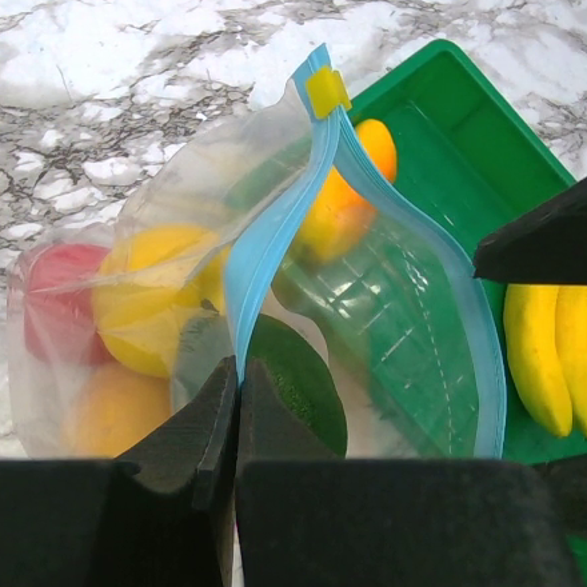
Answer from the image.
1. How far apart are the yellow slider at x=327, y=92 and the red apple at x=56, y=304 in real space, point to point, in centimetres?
~22.6 cm
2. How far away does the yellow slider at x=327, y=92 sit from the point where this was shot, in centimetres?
I'd say 16.1 cm.
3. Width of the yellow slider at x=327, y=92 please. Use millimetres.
Around 11 mm, I'd say.
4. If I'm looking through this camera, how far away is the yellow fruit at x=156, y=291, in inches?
That's 9.2 in.
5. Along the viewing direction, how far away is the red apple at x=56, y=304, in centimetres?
The camera is 31.9 cm from the red apple at x=56, y=304.
